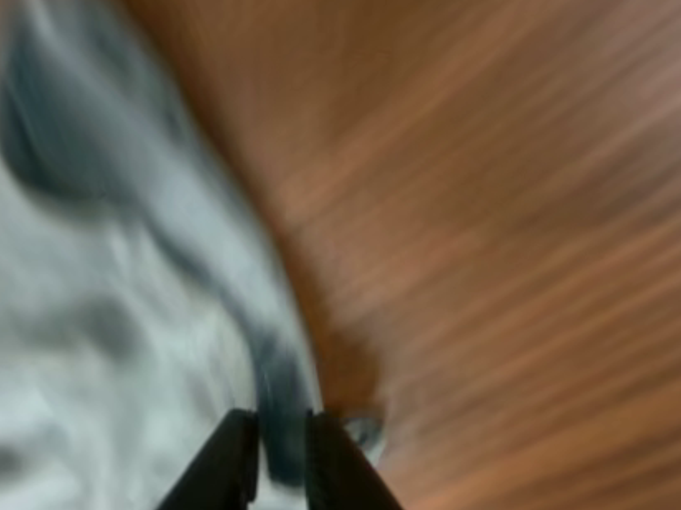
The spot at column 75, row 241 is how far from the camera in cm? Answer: 13.2 cm
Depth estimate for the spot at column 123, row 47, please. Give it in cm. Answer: 10.9 cm
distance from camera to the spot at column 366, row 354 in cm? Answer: 15.4 cm
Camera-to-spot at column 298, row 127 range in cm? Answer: 12.3 cm
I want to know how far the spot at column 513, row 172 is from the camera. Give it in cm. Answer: 12.7 cm
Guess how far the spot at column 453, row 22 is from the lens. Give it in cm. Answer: 11.2 cm
